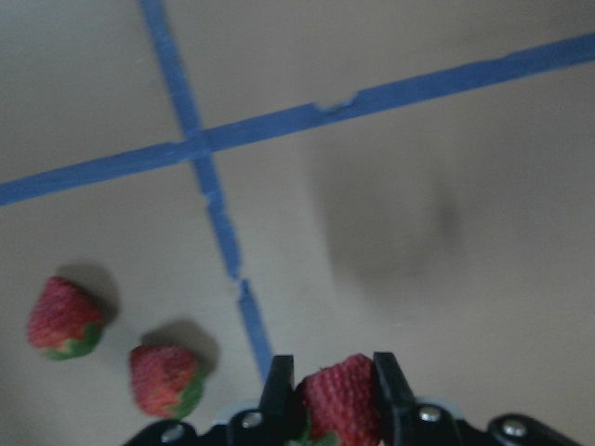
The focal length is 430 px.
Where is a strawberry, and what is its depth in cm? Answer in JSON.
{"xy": [65, 325], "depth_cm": 19.0}
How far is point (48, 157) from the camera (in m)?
0.20
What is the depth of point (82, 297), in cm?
20.0
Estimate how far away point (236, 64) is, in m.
0.18
